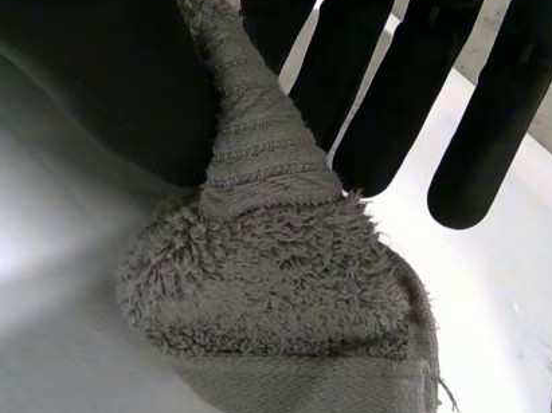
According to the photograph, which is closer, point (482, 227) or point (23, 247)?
point (23, 247)

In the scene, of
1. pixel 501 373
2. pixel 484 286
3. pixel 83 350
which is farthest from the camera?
pixel 484 286

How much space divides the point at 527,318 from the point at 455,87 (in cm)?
33.3

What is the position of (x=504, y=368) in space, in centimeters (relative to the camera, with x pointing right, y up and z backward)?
(10.9, -7.7, -24.7)

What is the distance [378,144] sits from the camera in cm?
13.3

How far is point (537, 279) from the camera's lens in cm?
33.2

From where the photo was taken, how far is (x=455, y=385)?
221 mm

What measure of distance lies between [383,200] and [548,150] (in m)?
0.395

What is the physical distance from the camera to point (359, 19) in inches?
5.14

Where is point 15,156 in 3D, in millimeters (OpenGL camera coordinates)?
(-90, 17, -185)

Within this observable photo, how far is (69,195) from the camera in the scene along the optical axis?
185 millimetres

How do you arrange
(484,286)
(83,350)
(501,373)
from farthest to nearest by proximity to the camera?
(484,286) → (501,373) → (83,350)

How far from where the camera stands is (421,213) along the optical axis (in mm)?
309

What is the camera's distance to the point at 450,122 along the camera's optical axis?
1.498 ft

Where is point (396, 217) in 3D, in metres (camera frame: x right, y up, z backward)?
(0.067, -0.006, -0.291)

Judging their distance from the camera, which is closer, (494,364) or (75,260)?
(75,260)

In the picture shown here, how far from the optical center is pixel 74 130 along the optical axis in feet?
0.682

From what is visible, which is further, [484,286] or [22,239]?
[484,286]

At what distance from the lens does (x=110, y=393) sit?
146 mm

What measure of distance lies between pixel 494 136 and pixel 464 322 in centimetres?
16.1

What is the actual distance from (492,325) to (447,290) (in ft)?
0.097

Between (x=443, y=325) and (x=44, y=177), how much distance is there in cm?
18.2

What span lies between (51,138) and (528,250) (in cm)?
30.6
